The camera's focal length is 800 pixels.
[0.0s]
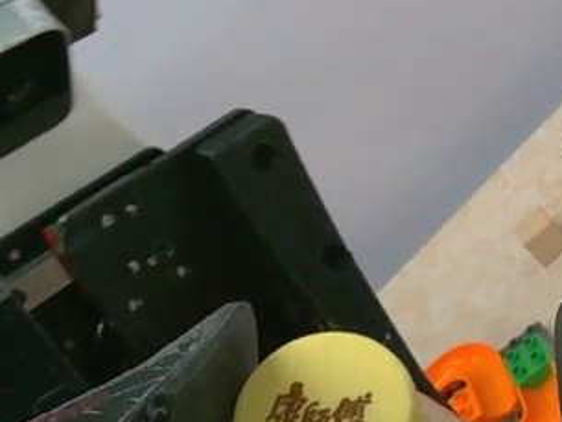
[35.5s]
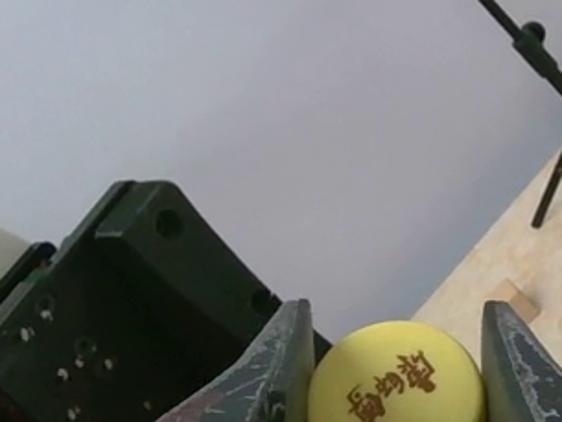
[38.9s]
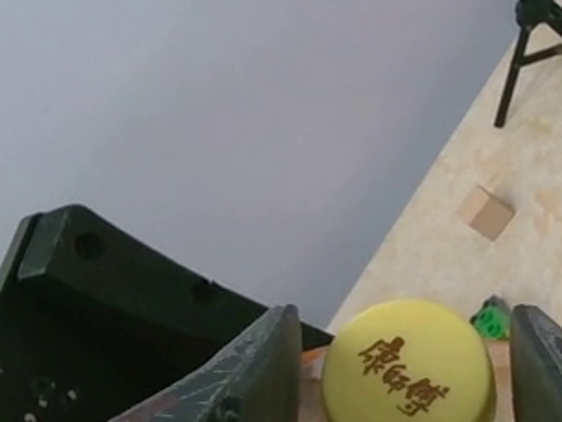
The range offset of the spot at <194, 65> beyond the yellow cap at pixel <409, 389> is 26 inches.
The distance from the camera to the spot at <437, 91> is 33 inches.
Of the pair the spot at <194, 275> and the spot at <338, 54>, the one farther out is the spot at <338, 54>.
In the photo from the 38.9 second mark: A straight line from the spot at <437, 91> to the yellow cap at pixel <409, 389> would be 29 inches long.
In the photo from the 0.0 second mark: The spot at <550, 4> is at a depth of 31 inches.
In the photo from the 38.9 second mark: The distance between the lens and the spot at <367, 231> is 34 inches.
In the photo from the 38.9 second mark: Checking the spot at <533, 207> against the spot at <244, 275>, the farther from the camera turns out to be the spot at <244, 275>.
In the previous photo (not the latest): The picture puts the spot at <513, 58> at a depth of 33 inches.
